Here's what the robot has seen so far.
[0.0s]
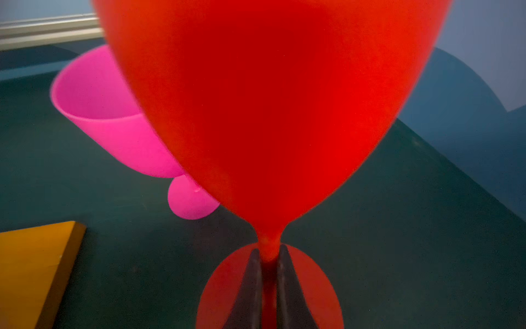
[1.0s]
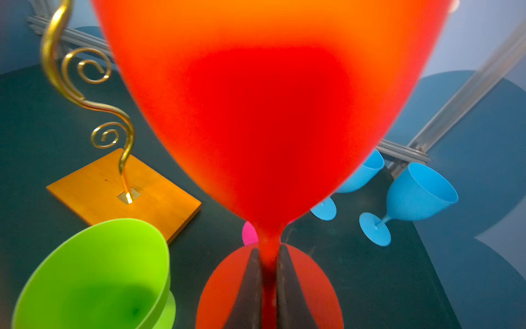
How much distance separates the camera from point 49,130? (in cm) Roughly 40.0 cm
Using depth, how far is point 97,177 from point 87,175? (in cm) Roughly 1.9 cm
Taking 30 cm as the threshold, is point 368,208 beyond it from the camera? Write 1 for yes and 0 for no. 1
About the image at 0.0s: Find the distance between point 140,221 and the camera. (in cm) Roughly 22.1 cm
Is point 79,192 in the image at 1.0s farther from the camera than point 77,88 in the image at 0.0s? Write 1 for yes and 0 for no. 1
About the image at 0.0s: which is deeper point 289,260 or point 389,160 Point 389,160
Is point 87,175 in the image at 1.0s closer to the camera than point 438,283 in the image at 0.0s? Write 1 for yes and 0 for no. 0
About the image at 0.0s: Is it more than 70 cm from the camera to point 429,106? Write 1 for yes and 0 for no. 0
